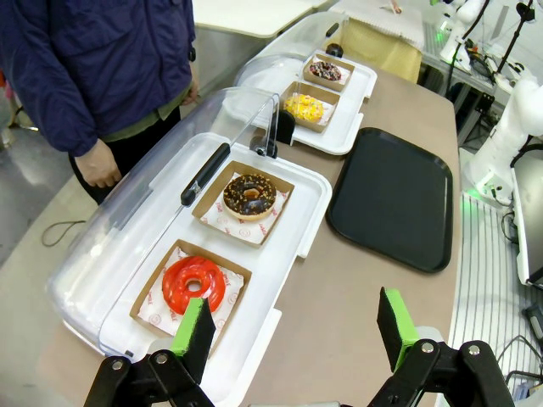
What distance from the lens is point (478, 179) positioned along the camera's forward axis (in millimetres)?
870

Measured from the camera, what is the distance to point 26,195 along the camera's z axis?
4.977 ft

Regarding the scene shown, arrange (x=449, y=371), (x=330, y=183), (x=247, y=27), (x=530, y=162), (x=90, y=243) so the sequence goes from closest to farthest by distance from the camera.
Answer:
(x=449, y=371) < (x=90, y=243) < (x=330, y=183) < (x=530, y=162) < (x=247, y=27)

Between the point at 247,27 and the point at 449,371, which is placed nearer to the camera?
the point at 449,371

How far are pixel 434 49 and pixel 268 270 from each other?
5.487 feet

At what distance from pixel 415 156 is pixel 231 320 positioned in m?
0.574

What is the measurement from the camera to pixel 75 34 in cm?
35.0

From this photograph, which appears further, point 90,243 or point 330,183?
point 330,183

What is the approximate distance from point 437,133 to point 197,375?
891 millimetres

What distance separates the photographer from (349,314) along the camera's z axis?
460mm

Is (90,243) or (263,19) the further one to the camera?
(263,19)

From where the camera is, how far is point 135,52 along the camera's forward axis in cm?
45.7

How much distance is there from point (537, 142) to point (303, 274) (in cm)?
89.3

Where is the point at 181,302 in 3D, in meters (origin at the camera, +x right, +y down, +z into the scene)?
(-0.134, 0.116, 0.402)

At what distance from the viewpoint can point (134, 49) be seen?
451mm

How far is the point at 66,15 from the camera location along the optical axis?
319mm

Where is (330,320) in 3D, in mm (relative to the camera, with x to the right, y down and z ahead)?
(82, 157, 451)

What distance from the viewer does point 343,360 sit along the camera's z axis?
41.7 cm

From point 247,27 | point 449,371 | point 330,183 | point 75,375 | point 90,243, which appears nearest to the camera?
point 449,371

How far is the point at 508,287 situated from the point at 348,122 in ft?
2.122

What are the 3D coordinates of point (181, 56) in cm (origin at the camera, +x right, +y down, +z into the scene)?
(-19.7, -33.5, 54.9)

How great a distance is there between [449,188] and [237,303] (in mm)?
550

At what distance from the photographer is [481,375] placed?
0.071 m
